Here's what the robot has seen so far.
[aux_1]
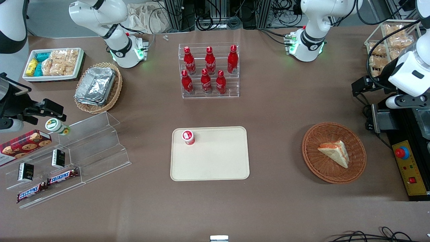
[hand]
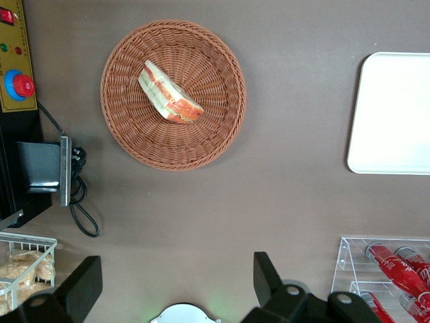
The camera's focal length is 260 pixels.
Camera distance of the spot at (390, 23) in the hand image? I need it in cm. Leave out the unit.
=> 53.4
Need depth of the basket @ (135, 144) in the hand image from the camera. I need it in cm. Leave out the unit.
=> 56.2
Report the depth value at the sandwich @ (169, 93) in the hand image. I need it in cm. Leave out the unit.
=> 45.7
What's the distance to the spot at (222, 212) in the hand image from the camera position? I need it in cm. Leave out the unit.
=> 64.5
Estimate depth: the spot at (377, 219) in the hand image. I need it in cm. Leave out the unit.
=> 64.9
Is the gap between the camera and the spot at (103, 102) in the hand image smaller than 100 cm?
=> yes
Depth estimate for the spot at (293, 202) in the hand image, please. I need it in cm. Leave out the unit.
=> 63.8
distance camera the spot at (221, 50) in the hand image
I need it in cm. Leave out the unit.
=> 49.7
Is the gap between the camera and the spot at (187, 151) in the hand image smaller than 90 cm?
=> yes
